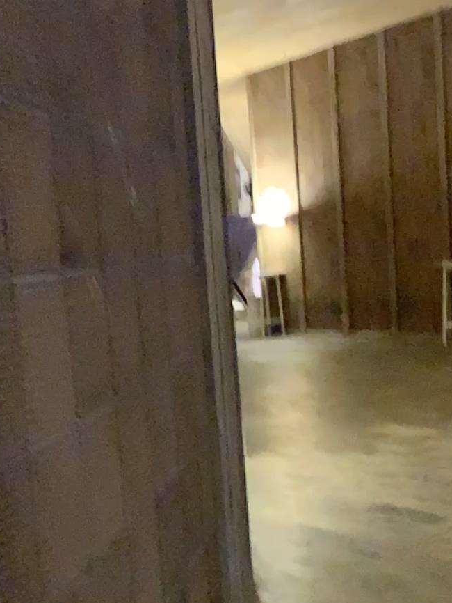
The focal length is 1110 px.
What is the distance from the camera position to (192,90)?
3.23 m

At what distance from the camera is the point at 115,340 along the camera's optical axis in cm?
221

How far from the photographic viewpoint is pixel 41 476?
170 centimetres

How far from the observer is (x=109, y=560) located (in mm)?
2056

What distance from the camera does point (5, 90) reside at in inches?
64.3

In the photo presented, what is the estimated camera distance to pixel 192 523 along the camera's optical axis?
2835 mm

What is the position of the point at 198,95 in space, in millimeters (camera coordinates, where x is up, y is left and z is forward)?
(595, 82, 3306)

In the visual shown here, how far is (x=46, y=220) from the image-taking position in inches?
71.8

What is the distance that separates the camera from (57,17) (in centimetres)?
196

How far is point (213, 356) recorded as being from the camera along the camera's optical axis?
3.17 metres

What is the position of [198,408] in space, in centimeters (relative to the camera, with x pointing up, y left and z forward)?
(-29, 8, 299)
